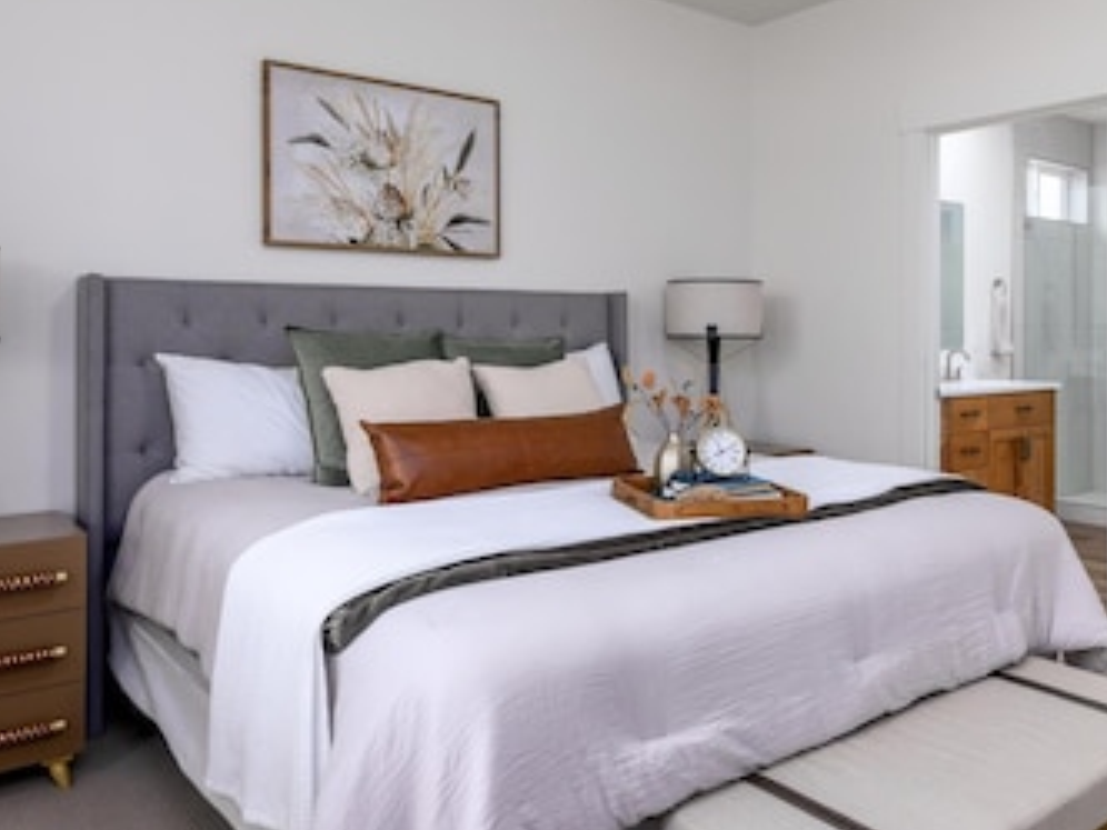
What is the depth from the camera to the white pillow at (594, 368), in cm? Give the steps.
Opposite edges: (585, 346), (612, 405)
True size parallel to the image plane: about 24.2 cm
Size in the image = sqrt((612 - 585)^2 + (405 - 346)^2) = 65 px
Focal length: about 990 px
Depth = focal length * true size / size in the image = 990 * 24.2 / 65 = 368.6 cm
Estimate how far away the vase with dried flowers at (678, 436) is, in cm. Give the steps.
Opposite edges: (657, 372), (658, 487)
True size parallel to the image plane: about 29.5 cm
Size in the image = sqrt((658 - 657)^2 + (487 - 372)^2) = 115 px
Depth = focal length * true size / size in the image = 990 * 29.5 / 115 = 254.0 cm
